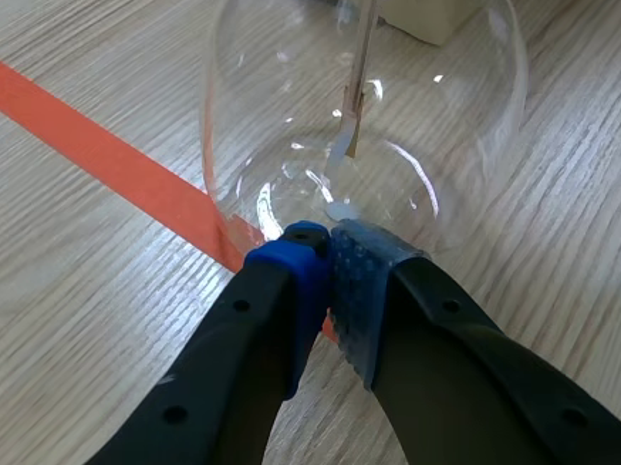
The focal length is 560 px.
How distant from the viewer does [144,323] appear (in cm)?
17.9

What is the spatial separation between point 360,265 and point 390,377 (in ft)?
0.072

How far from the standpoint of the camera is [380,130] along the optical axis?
0.754ft

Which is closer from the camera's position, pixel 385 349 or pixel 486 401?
pixel 486 401

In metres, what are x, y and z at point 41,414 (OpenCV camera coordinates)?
(-0.079, 0.054, 0.161)

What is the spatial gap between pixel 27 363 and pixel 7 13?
0.611 ft

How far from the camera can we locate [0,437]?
0.514 ft

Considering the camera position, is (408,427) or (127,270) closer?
(408,427)

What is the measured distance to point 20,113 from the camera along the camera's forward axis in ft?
0.747

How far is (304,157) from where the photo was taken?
0.701ft

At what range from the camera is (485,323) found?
0.292 ft

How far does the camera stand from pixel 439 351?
88mm

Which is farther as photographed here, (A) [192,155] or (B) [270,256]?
(A) [192,155]

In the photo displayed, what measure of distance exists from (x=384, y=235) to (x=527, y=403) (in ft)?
0.178

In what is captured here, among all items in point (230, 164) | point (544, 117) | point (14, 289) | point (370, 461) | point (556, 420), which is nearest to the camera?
point (556, 420)

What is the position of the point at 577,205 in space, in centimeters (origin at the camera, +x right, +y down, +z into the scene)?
(10.1, -1.0, 21.6)

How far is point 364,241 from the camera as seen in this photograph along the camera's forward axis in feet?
0.376

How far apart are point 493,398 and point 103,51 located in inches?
9.37

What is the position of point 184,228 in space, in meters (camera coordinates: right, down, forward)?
(-0.046, -0.002, 0.200)

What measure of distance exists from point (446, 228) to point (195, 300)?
93 millimetres

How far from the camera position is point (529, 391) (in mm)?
72

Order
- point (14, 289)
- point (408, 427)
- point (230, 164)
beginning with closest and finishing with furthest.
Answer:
point (408, 427), point (14, 289), point (230, 164)

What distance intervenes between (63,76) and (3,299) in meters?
0.110
